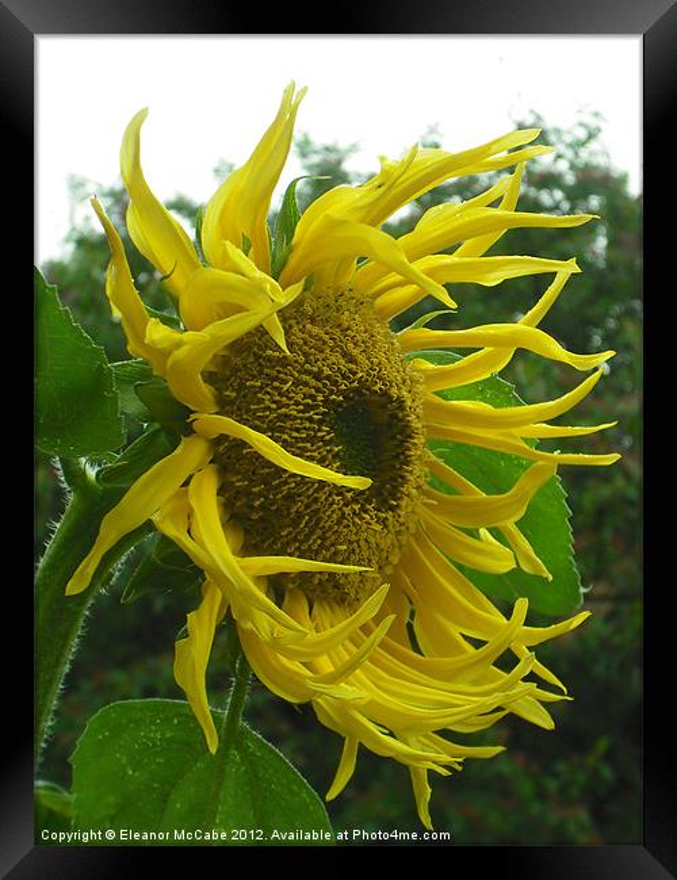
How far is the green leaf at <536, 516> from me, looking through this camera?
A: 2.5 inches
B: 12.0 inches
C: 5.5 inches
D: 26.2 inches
D: 26.2 inches
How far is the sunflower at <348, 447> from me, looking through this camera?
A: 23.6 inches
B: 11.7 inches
A: 23.6 inches
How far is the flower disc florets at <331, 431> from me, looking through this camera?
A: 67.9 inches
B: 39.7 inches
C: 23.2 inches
C: 23.2 inches
